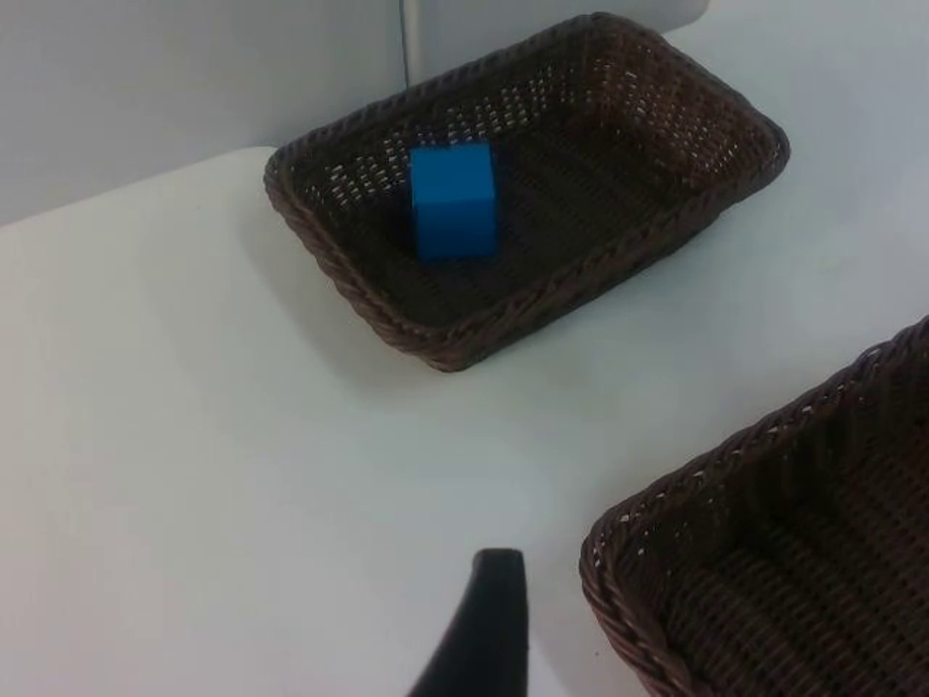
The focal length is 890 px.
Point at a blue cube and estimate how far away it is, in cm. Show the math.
Position in the image: (455, 201)
Opposite edges: (450, 146), (457, 259)
Span in the image = √((457 - 450)² + (259 - 146)²) = 113 px
Actual span ≈ 7.0 cm
Distance = focal length · actual span / span in the image = 890 · 7.0 / 113 = 55.1 cm
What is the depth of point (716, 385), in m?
0.535
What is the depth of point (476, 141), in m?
0.621
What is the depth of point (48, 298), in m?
0.581
